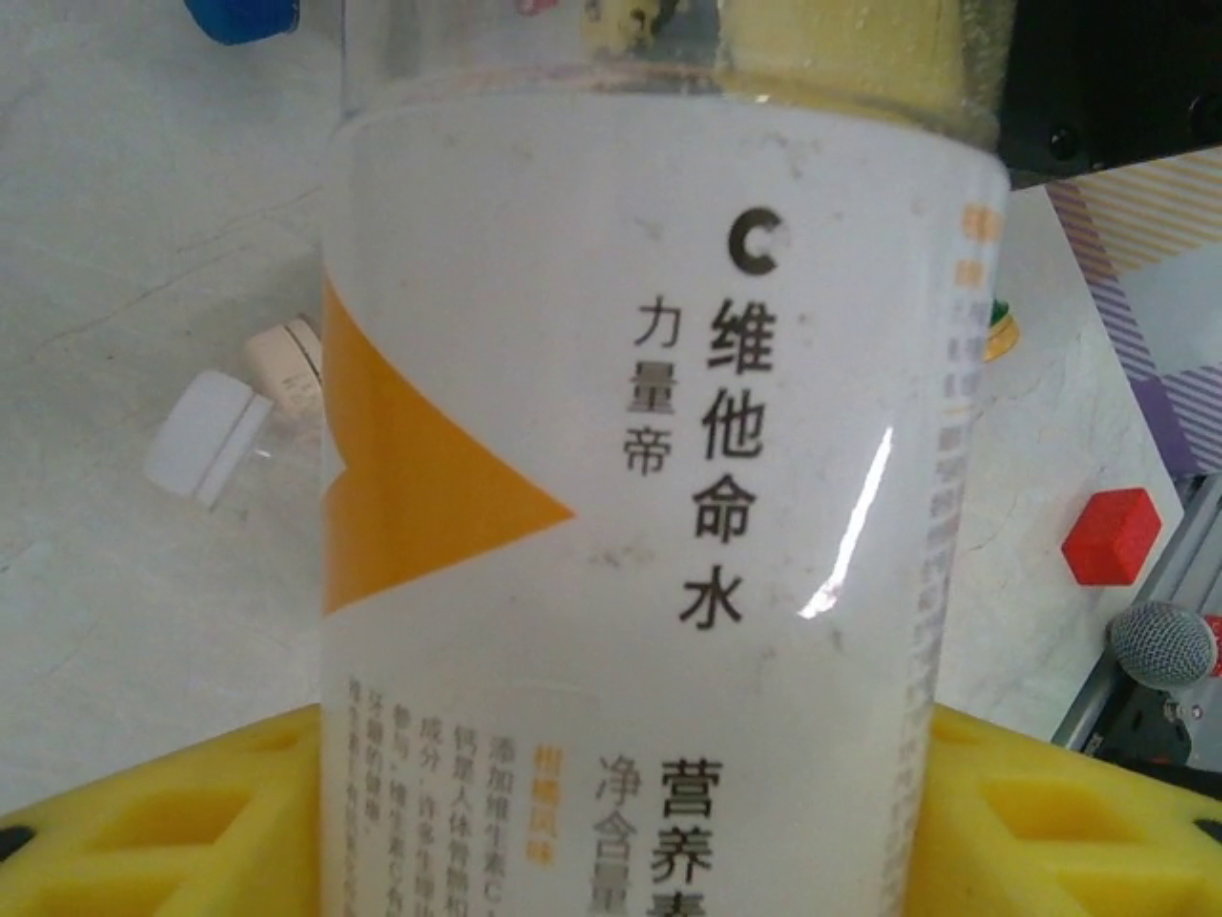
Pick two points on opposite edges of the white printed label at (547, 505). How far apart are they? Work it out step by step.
True size ~ 5.3 cm
Opposite edges: (327, 505), (957, 505)
Size in the image = 957 - 327 = 630 px
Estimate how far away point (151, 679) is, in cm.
20.2
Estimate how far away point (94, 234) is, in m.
0.211
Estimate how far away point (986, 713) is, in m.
0.385
